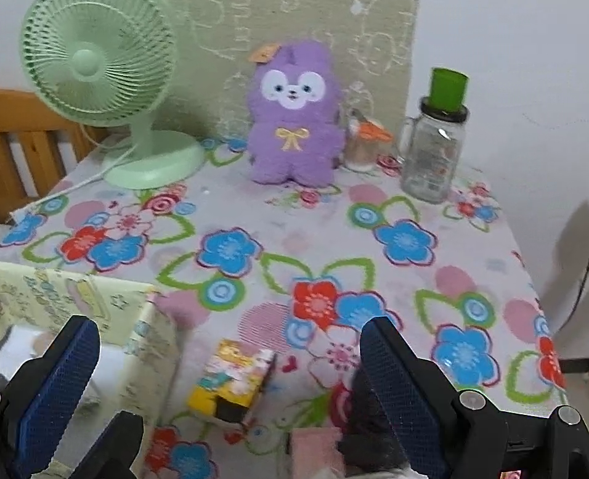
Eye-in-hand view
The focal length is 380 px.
Of the two, the purple plush toy at 294,112 and the yellow carton at 229,383, the farther is the purple plush toy.
Seen from the camera, the spot at pixel 556,224 lies at a depth of 719 millimetres.
The picture puts the spot at pixel 39,81 at a depth of 391 millimetres.
The segment joining the spot at pixel 514,377 and the spot at pixel 556,224 has a length of 564 millimetres.
In this photo, of the spot at pixel 36,154 and the spot at pixel 5,249, the more distant one is the spot at pixel 36,154.
